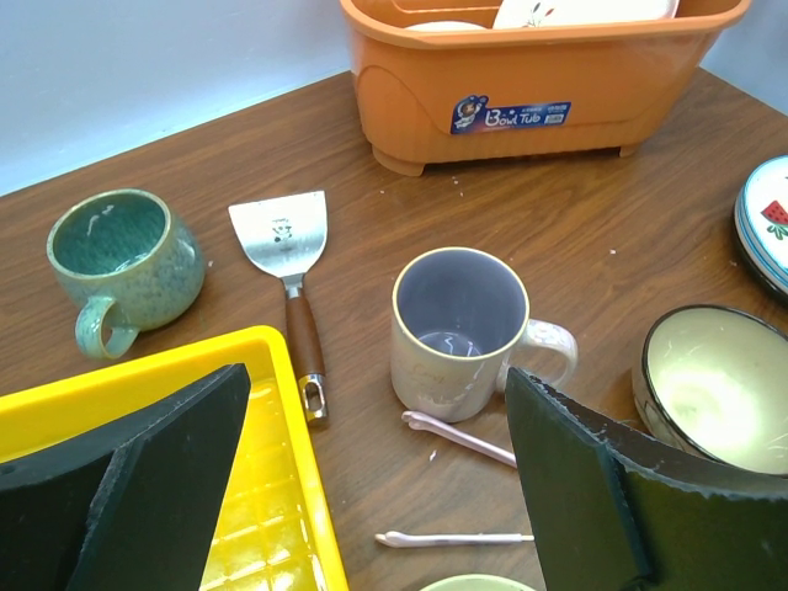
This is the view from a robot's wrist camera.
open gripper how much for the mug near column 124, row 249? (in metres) 0.100 metres
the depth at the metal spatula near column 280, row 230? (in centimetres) 45.4 centimetres
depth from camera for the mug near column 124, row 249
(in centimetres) 42.7 centimetres
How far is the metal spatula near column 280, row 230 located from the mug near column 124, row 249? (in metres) 0.137 metres
